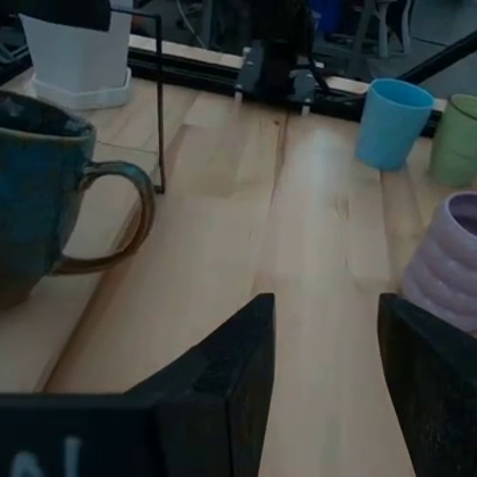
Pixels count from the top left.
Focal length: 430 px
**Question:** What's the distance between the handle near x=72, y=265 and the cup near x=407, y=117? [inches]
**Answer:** roughly 17.2 inches

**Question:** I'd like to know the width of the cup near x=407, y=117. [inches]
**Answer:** roughly 3.1 inches

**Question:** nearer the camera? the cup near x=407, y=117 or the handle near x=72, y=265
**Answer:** the handle

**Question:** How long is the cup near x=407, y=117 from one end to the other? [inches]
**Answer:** roughly 5.0 inches

